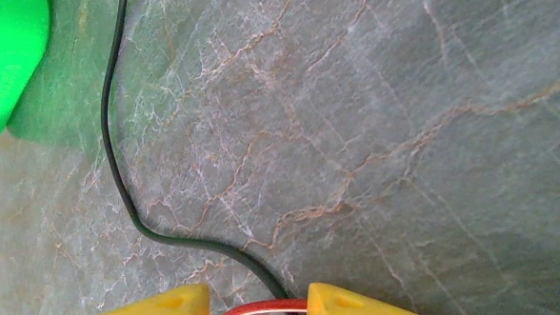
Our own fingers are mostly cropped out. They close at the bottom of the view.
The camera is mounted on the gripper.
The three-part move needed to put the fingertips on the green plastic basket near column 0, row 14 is 15 cm to the left, 6 cm up and 16 cm forward.
